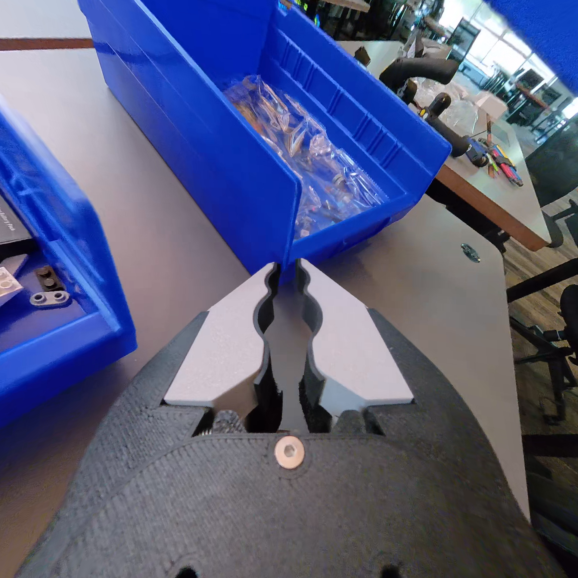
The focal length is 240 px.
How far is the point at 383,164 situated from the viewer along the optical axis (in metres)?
0.271

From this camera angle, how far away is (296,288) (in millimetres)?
207

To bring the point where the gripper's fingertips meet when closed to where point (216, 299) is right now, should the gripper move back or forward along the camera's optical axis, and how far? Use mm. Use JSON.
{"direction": "forward", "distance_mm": 24}

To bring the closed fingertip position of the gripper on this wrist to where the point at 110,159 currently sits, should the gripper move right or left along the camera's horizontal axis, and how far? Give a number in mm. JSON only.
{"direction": "left", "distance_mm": 149}

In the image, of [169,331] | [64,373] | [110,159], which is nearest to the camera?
[64,373]

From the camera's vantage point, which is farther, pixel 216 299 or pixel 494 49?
pixel 494 49

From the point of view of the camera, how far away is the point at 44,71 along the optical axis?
223 mm

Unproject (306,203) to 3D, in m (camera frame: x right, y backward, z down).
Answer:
(0.018, -0.246, -0.087)

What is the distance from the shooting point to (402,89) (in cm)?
56.7

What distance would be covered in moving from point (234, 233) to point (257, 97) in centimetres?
23.4

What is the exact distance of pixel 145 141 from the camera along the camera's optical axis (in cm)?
22.6

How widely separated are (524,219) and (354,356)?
28.85 inches

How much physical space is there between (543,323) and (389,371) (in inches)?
107.64

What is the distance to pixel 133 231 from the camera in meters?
0.178

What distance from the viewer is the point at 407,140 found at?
247mm

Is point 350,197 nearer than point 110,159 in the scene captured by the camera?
No

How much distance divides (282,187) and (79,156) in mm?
187

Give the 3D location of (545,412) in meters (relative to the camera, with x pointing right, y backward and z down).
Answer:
(1.465, -1.386, 0.708)

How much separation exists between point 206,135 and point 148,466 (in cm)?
16.5

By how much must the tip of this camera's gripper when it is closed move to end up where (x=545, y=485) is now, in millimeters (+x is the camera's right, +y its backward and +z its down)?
(285, -117, 234)

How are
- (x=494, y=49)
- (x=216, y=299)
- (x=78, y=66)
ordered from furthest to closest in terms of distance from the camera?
(x=494, y=49) > (x=78, y=66) > (x=216, y=299)

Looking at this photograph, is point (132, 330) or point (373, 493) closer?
point (373, 493)

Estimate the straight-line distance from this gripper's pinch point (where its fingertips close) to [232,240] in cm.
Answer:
6.1

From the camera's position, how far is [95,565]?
0.038m

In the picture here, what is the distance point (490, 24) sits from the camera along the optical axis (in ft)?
13.797

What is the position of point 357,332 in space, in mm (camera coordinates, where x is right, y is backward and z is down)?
(24, -84, 15)
